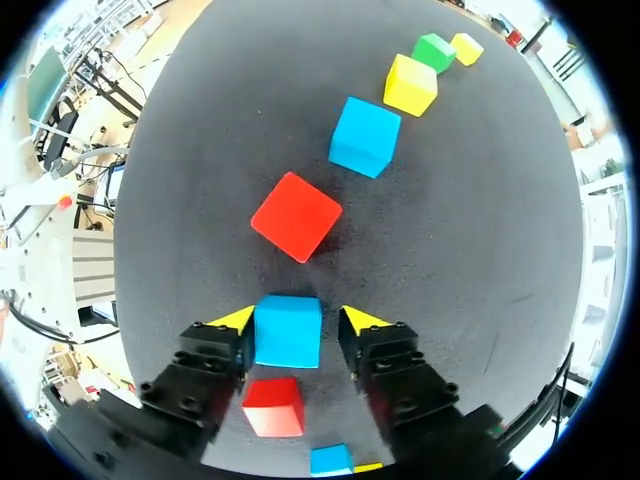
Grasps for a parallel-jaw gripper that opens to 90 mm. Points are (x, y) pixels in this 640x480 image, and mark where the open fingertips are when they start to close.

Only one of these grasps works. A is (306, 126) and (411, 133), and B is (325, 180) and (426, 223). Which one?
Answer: A

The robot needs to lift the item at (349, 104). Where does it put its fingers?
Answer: [[318, 131], [401, 162]]

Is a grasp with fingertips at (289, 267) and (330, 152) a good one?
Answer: No

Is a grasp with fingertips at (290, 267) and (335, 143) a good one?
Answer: No

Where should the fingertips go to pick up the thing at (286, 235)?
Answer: [[260, 194], [340, 251]]

